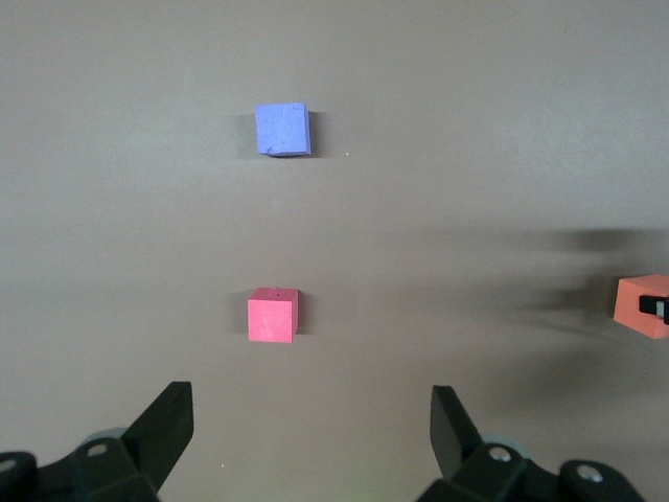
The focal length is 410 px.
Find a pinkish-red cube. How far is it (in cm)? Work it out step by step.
Location: (273, 315)
Edge pixels: (272, 288), (272, 342)
Apparent size = 342 - 288 = 54 px
Real size ~ 7.7 cm
Distance = focal length * real size / apparent size = 410 * 7.7 / 54 = 58.5 cm
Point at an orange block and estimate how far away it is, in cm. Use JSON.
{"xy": [627, 301], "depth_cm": 52.3}
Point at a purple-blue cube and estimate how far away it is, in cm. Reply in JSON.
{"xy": [283, 128], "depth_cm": 50.1}
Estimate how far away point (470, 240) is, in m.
0.577
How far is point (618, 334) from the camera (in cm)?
59.5
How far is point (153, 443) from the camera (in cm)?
11.9
